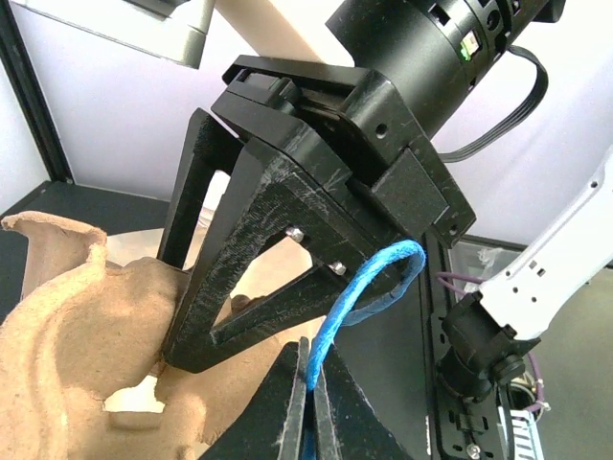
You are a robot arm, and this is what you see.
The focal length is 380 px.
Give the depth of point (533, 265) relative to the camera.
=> about 36 cm
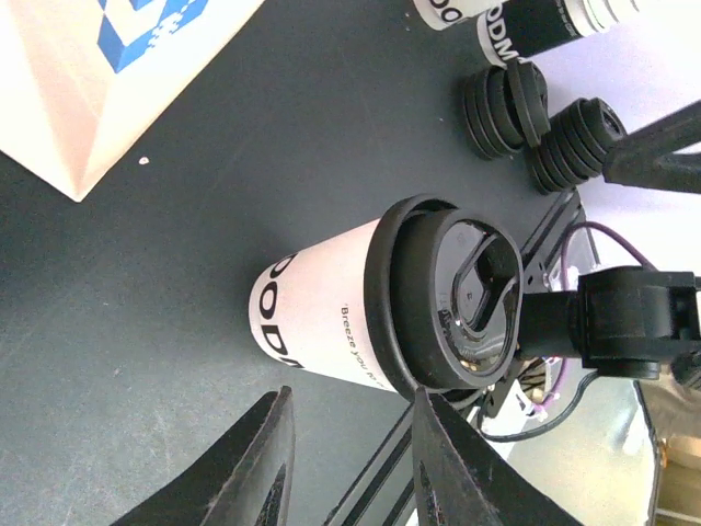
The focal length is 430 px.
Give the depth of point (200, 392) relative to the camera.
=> about 21 cm
